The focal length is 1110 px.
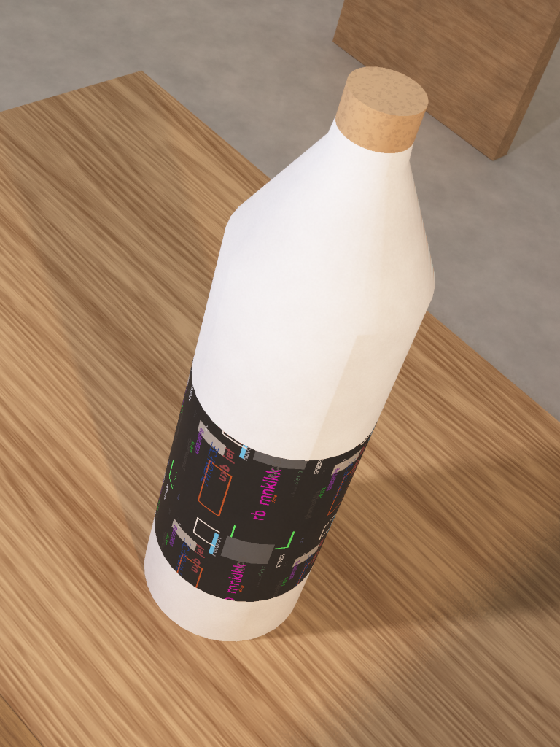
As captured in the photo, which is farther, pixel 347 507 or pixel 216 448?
pixel 347 507

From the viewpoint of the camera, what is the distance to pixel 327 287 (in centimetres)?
41.1

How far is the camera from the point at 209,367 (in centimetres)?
46.5

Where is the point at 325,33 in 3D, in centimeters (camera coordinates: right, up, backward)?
(9.3, 69.4, -225.9)

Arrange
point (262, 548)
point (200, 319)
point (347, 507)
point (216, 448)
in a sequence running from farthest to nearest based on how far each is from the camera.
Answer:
point (200, 319)
point (347, 507)
point (262, 548)
point (216, 448)

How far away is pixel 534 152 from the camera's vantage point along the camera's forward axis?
2.131 metres

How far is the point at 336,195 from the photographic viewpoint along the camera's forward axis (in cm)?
40.1

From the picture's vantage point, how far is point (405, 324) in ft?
1.404

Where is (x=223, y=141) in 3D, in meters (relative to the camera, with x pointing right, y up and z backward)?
(-0.045, 0.186, -0.886)

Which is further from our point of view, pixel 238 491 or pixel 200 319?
pixel 200 319

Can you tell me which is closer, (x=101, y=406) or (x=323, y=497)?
(x=323, y=497)

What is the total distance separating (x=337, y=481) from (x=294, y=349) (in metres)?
0.096

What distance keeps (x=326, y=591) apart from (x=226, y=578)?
3.77 inches

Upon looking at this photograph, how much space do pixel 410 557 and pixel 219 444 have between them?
21.0cm

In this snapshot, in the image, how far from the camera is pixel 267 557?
1.725 feet

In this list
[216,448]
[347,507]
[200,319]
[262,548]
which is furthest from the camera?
[200,319]

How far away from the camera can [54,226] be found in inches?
30.37

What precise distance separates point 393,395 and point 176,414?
0.491ft

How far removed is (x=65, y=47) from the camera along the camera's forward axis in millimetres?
2012

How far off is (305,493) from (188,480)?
0.058 meters

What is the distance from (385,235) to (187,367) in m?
0.320

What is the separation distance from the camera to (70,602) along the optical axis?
0.576 metres

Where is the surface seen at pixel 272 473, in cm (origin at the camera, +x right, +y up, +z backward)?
(-0.3, -4.3, -47.9)
